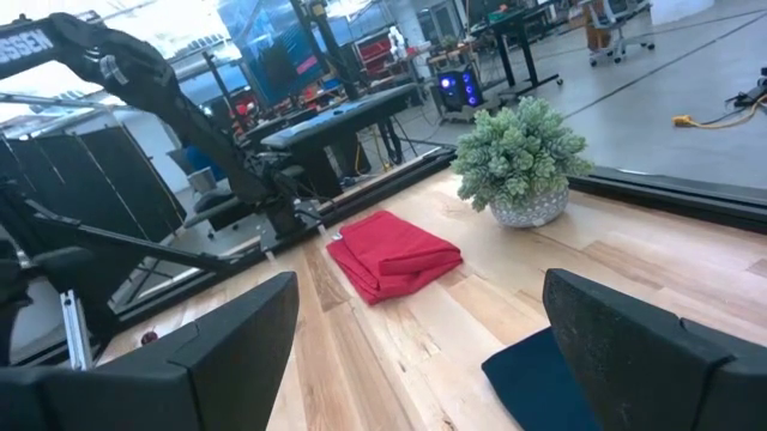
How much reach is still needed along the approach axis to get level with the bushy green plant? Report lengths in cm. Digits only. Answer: 30.1
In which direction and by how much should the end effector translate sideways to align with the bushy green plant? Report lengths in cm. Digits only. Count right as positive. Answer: 12.6
